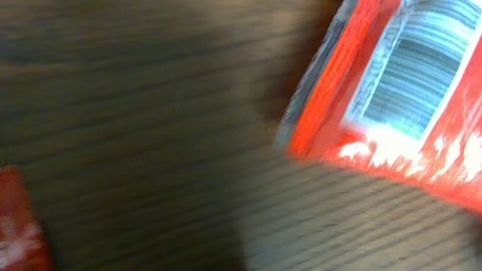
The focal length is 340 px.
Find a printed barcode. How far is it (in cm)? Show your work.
Location: (427, 42)
Edge pixels: (383, 35), (462, 72)
Apparent size = √((462 − 383)² + (72 − 35)²) = 87 px
Physical size ≈ 2.1 cm
Distance from the camera = focal length × physical size / apparent size = 340 × 2.1 / 87 = 8.2 cm
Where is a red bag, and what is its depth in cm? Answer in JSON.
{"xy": [427, 107], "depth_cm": 8.2}
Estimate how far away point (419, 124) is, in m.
0.082
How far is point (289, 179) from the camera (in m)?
0.101
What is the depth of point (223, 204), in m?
0.096
